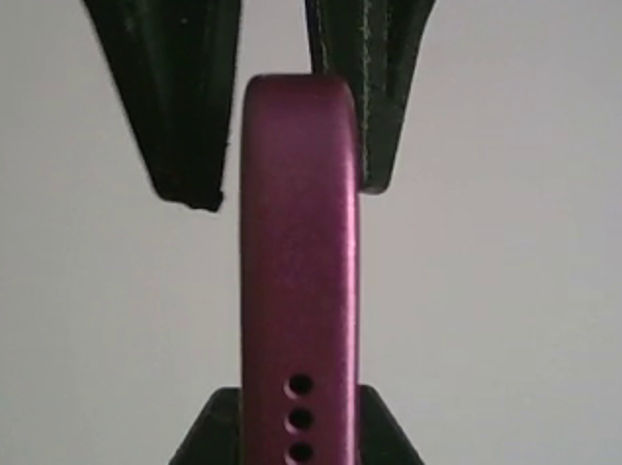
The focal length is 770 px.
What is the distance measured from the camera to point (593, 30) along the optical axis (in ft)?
2.159

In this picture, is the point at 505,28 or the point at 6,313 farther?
the point at 505,28

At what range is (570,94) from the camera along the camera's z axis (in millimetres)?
649

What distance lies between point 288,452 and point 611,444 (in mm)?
651

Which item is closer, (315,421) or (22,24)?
(315,421)

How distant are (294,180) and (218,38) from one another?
62mm

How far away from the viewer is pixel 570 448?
638 mm

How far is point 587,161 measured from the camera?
0.651 m

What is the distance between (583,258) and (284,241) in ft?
2.044

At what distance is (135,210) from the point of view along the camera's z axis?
56.2 centimetres

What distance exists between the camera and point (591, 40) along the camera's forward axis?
25.87 inches

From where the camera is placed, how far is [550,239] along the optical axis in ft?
2.093

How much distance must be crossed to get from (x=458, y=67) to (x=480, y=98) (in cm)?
3.1

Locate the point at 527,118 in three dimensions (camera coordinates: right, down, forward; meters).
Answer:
(0.180, -0.096, 0.637)

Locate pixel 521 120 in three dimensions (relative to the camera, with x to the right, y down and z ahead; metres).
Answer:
(0.174, -0.094, 0.635)

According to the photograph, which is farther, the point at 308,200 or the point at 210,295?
the point at 210,295

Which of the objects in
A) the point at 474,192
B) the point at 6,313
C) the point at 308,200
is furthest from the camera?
the point at 474,192

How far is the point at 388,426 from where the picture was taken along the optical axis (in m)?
0.080

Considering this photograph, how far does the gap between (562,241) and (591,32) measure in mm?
185

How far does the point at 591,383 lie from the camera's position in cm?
64.5

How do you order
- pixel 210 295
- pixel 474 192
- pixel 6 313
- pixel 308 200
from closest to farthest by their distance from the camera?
pixel 308 200 < pixel 6 313 < pixel 210 295 < pixel 474 192

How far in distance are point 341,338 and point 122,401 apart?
519 millimetres

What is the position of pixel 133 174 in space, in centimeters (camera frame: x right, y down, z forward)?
(-13.1, -4.3, 56.2)
